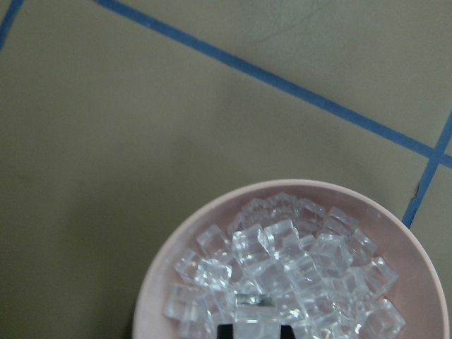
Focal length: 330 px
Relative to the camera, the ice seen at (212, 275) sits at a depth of 24.0 centimeters.
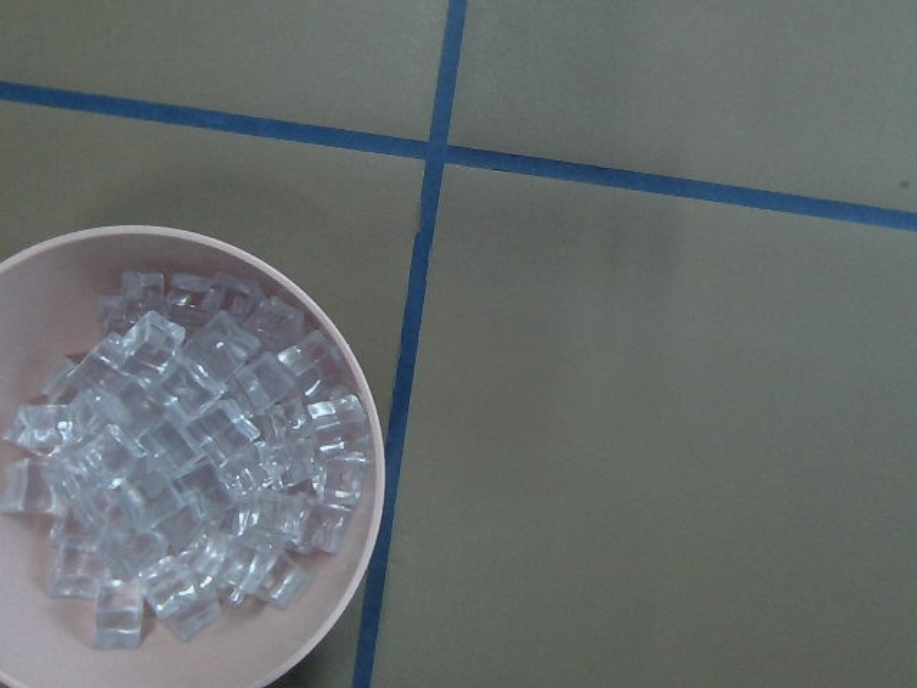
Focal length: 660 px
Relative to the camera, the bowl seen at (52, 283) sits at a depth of 29.0 centimeters.
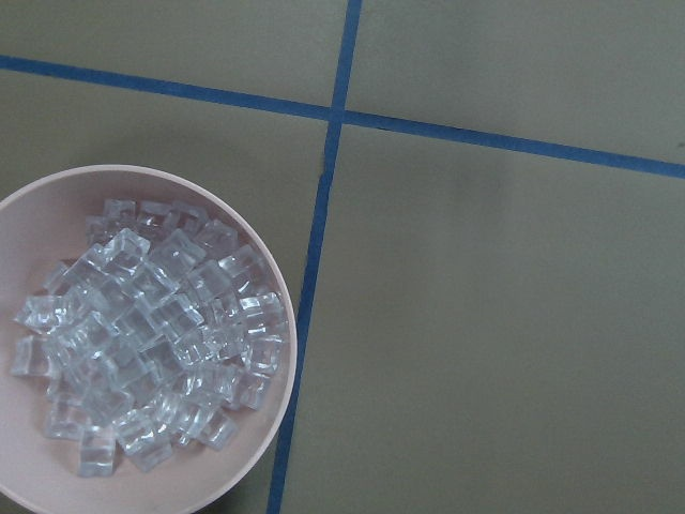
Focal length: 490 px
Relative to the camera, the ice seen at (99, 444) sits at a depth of 31.4 centimeters.
